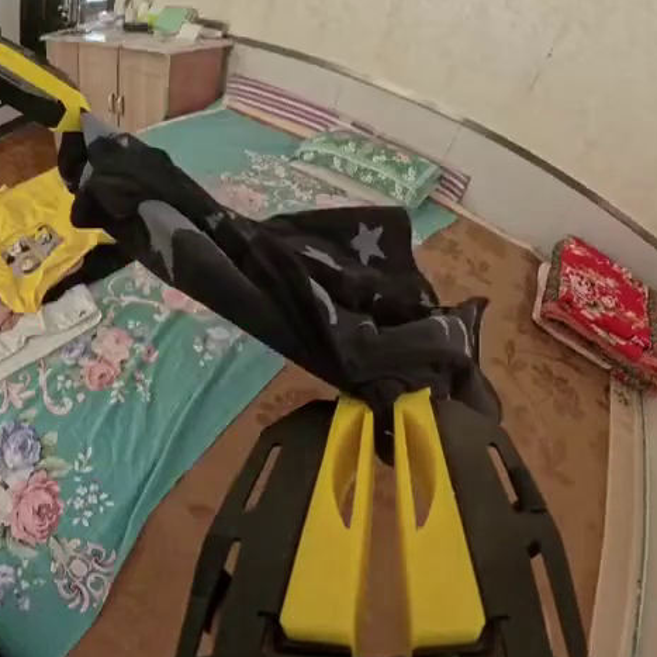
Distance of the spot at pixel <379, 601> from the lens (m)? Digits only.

0.527

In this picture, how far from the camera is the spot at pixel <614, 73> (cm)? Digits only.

96.0

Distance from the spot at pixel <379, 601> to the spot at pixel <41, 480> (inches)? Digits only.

23.5

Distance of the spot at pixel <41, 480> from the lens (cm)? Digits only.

53.8

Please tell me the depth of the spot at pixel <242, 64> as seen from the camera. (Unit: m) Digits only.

1.607

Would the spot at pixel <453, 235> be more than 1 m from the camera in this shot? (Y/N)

Y

